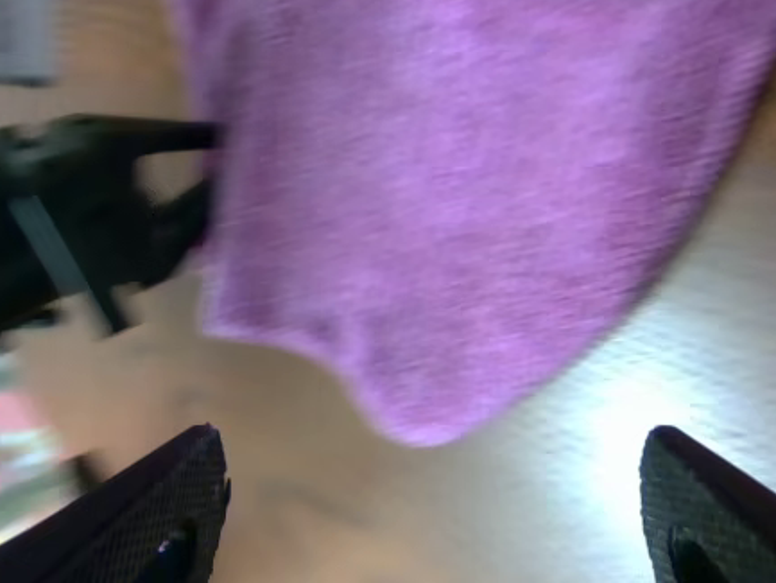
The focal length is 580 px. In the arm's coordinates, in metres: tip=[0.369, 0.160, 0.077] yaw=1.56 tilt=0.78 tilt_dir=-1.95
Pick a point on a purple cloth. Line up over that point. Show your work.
Purple cloth: at (477, 92)
Spot straight below the gripper: (650, 344)
Offset right in the picture ≈ -0.056 m
Offset up in the picture ≈ 0.069 m
Picture right, in the arm's axes = (cos(yaw), sin(yaw)) = (cos(1.56), sin(1.56)) = (0.011, 1.000)
Picture up, in the arm's axes = (-sin(yaw), cos(yaw)) = (-1.000, 0.011)
Move = offset right × picture right + offset up × picture up = -0.056 × (0.011, 1.000) + 0.069 × (-1.000, 0.011) = (-0.070, -0.055) m
Goal = tip + move = (0.369, 0.160) + (-0.070, -0.055) = (0.299, 0.105) m
Distance to move = √((-0.070)² + (-0.055)²) = 0.089 m
Lined up before moving (within 0.02 m)? 0.089 ≥ 0.02, so no
